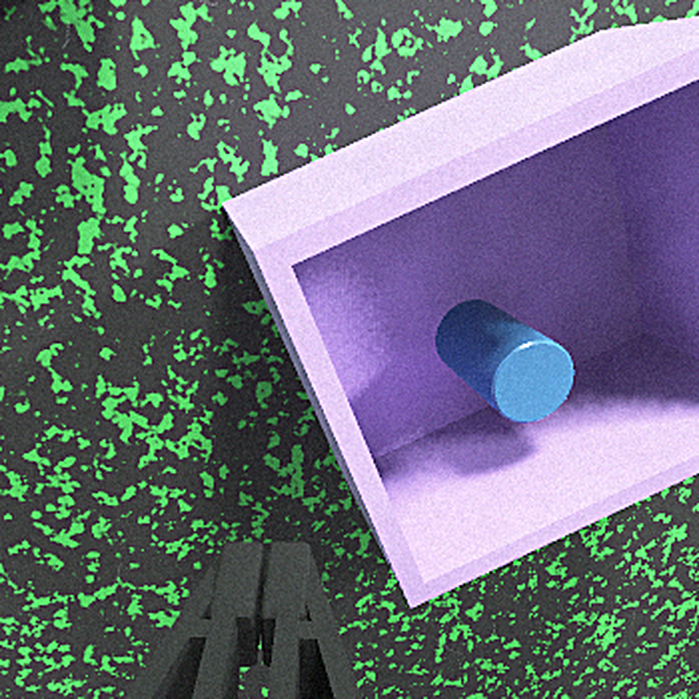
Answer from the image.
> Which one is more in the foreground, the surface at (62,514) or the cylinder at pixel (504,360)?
The cylinder at pixel (504,360).
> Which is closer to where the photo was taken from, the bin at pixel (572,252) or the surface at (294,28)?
The surface at (294,28).
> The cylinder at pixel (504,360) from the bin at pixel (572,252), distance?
5.2 cm.
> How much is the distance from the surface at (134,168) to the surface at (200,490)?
8.5 cm.
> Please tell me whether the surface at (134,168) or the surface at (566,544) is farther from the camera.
The surface at (566,544).
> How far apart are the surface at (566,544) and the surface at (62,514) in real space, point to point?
15.7 cm.
